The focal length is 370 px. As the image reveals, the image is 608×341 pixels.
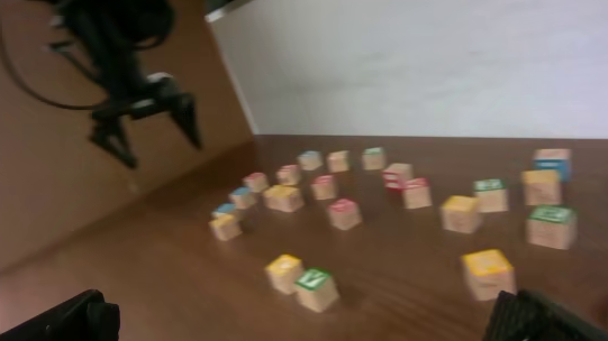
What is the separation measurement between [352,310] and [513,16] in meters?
0.486

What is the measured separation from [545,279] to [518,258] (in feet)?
0.119

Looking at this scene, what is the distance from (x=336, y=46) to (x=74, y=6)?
529 millimetres

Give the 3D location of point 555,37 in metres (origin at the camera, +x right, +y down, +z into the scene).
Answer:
(0.352, -0.186, 0.529)

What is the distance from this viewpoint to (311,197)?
2.101 ft

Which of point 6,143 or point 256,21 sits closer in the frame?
point 6,143

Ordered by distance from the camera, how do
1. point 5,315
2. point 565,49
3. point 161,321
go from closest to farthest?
point 161,321, point 565,49, point 5,315

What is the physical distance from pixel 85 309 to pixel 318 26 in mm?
827

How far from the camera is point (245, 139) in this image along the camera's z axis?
1.197 m

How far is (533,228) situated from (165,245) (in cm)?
55.0

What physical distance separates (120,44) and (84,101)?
56.4cm

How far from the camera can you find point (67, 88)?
86.5cm

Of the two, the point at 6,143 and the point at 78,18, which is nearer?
the point at 78,18

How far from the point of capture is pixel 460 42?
62.3 cm

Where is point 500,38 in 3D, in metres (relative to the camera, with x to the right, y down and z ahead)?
(0.302, -0.203, 0.578)

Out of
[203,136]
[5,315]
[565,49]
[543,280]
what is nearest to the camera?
[543,280]

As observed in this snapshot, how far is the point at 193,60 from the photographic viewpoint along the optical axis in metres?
1.079

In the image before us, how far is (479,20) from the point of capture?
588 millimetres

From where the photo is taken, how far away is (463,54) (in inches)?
24.67

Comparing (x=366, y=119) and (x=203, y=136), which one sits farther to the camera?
(x=203, y=136)

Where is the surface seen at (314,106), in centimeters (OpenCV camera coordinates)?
(2.5, -16.7, 95.2)

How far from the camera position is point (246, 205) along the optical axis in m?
0.676

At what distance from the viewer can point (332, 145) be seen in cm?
87.5
